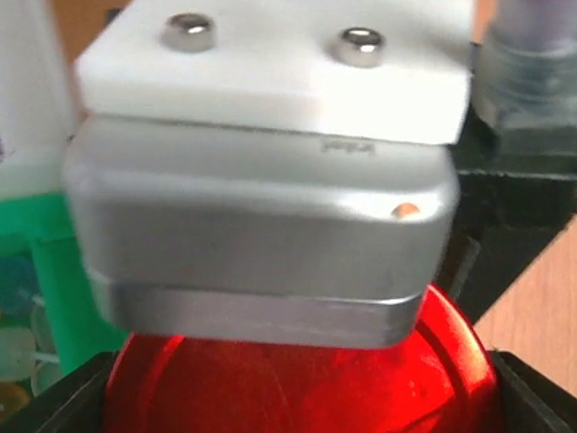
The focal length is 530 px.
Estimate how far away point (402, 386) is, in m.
0.08
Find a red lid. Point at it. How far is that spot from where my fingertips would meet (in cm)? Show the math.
Where the fingertips would meet: pixel (306, 385), depth ≈ 9.5 cm
Red lid: pixel (221, 428), depth ≈ 8.1 cm
Ahead = object depth − fingertip depth = 8.1 − 9.5 = -1.4 cm
Right of the fingertips ≈ -1.3 cm
Down from the fingertips ≈ 0.2 cm
Straight-line distance = √(ahead² + right² + down²) = √((-1.4)² + (-1.3)² + 0.2²) = 1.9 cm
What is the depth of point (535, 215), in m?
0.06
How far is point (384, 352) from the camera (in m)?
0.08
